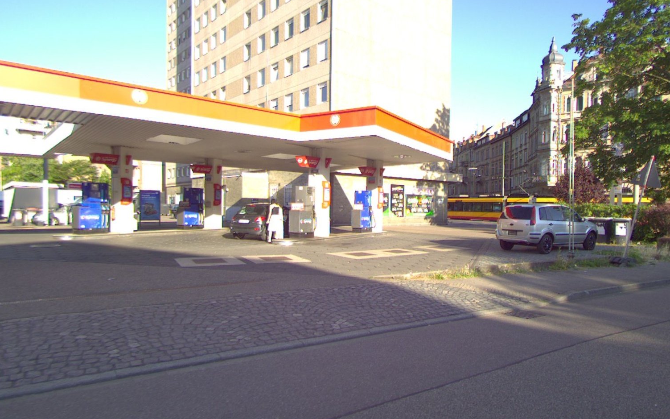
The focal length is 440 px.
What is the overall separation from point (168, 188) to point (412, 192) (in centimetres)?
4862

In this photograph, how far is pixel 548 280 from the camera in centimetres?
920

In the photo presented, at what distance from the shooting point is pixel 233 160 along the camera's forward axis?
80.3 ft

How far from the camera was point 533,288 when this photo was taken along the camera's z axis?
27.9 ft

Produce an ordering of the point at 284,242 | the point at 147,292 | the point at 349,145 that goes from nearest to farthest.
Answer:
the point at 147,292, the point at 284,242, the point at 349,145

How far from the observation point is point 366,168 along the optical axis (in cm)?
2110

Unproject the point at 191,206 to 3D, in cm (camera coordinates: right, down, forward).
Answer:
(-685, -11, 2135)

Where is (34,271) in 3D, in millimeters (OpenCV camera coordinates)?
(-6012, 1202, 9060)

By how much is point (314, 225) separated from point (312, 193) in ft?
3.96

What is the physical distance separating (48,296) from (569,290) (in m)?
9.12

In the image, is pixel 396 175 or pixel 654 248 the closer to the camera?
pixel 654 248

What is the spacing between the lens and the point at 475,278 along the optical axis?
30.1ft

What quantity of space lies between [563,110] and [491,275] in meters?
56.1

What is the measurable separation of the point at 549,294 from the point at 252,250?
27.9 ft

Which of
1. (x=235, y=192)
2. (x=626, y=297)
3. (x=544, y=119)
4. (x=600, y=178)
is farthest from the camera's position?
(x=544, y=119)

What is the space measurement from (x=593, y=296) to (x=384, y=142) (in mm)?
9769

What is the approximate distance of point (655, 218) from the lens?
55.1 feet

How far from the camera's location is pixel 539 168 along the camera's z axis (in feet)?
194

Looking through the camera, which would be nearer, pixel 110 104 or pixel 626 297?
pixel 626 297

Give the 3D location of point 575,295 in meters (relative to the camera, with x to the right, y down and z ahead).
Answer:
(4.54, 1.57, 8.18)

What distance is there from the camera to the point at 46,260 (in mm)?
10506

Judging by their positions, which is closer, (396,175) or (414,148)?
(414,148)

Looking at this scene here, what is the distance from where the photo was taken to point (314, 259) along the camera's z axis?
38.9 feet
